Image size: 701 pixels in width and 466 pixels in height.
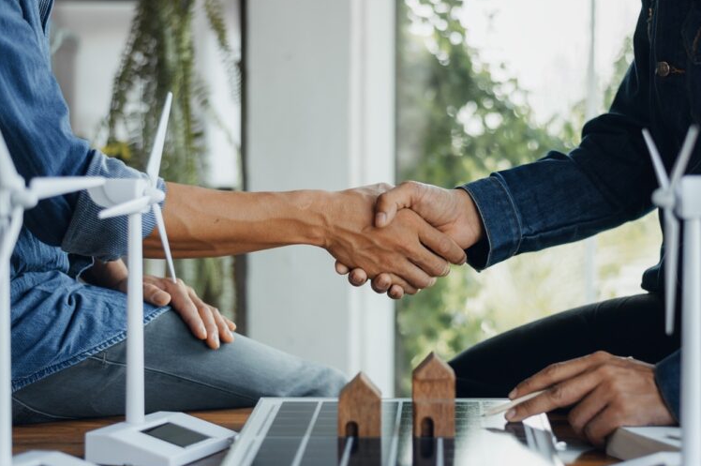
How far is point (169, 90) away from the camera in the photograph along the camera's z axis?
9.36 feet

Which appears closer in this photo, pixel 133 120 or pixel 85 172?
pixel 85 172

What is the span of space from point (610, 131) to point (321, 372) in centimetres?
76

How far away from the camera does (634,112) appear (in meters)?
1.87

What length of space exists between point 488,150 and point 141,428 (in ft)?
8.09

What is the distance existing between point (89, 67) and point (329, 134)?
3.28ft

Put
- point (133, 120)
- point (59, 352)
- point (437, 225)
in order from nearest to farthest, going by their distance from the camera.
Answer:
point (59, 352), point (437, 225), point (133, 120)

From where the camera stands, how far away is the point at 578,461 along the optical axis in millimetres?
1232

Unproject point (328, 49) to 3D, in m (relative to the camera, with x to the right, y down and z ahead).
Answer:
(-0.07, -0.58, 3.02)

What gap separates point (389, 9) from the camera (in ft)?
10.9

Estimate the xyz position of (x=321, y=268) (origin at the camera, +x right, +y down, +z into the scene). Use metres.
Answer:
(-0.09, 0.11, 3.06)

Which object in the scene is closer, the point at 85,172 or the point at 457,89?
the point at 85,172

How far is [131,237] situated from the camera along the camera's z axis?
119 centimetres

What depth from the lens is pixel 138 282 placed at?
119 cm

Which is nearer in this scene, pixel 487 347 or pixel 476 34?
pixel 487 347

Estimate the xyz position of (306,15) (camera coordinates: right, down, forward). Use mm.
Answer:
(-138, -692, 3020)

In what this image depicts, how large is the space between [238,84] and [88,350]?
66.5 inches

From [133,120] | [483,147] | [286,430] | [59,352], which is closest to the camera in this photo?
[286,430]

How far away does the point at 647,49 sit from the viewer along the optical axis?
1777mm

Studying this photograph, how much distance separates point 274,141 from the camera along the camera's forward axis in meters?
3.05

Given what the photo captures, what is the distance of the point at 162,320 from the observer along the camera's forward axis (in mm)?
1687

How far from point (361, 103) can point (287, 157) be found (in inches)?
11.9

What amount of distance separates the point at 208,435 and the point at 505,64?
97.8 inches
